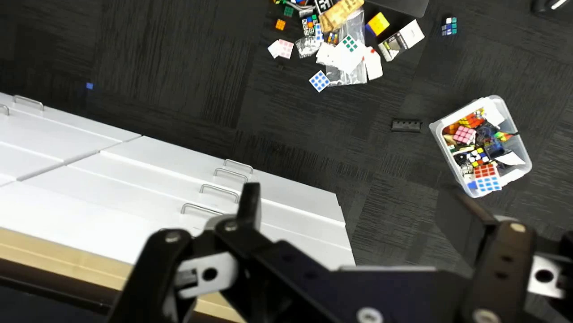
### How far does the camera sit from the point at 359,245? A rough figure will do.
60 inches

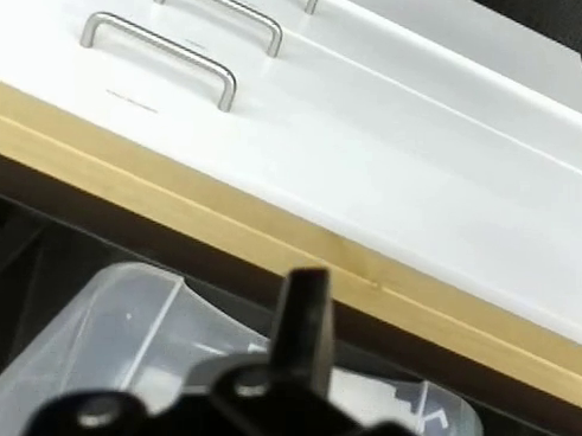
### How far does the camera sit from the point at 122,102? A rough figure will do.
23 inches

